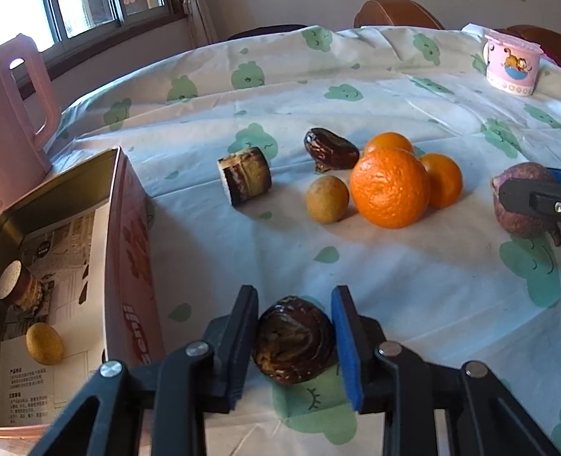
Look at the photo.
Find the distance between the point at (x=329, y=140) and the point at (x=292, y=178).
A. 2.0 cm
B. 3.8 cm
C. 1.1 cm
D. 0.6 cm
B
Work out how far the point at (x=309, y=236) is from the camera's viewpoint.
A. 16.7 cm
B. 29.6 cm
A
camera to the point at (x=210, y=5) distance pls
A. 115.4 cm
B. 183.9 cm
B
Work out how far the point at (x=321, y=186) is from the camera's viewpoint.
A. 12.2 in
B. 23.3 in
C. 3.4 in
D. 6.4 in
D
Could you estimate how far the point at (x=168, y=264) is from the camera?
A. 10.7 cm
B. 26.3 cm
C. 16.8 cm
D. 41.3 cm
C
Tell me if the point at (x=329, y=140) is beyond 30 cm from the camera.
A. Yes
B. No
B
